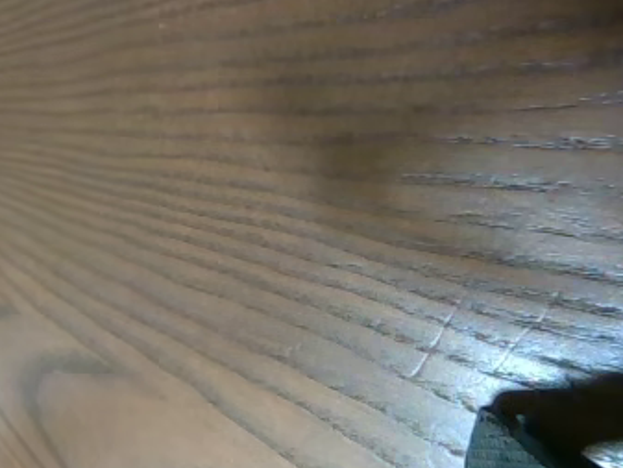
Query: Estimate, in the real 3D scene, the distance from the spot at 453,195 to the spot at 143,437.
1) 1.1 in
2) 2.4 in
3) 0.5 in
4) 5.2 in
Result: 4) 5.2 in
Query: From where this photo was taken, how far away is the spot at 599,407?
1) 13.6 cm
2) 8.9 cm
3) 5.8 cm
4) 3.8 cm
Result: 2) 8.9 cm
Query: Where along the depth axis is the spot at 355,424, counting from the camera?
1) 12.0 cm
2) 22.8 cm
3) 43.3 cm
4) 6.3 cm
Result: 1) 12.0 cm
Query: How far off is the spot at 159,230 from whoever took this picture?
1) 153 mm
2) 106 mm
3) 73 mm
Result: 1) 153 mm
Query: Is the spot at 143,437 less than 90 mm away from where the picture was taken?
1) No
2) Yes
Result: 1) No
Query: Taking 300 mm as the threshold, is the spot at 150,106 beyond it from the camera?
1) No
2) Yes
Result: 1) No
